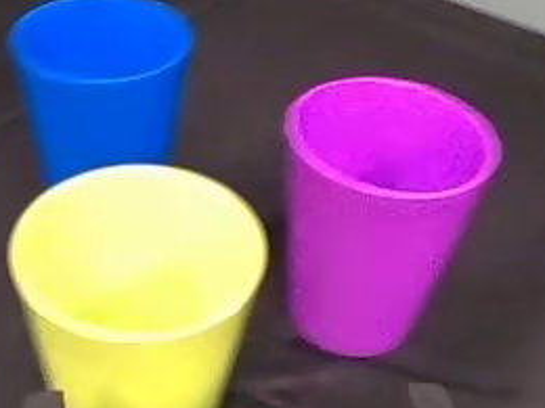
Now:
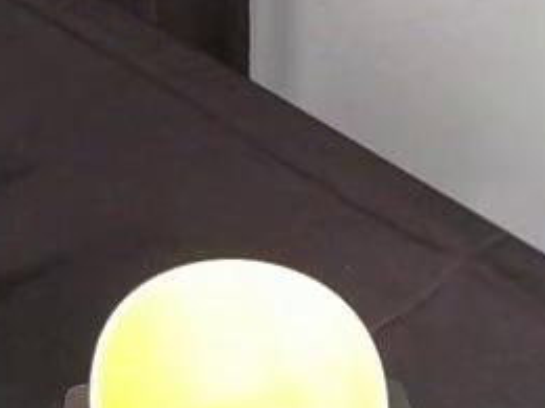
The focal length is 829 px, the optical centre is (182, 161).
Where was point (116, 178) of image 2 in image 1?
out of view
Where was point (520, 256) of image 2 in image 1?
out of view
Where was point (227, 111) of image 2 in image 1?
out of view
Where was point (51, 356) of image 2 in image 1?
out of view
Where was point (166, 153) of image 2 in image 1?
out of view
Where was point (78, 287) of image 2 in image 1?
out of view
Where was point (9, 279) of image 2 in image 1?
out of view
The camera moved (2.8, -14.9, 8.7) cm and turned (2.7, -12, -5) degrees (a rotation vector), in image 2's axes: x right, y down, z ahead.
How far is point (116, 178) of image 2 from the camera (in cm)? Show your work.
Same point in image 1: out of view, so can't triangulate
Estimated depth ~ 50.7 cm
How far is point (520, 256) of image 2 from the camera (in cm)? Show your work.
Same point in image 1: out of view, so can't triangulate
Estimated depth ~ 44.4 cm
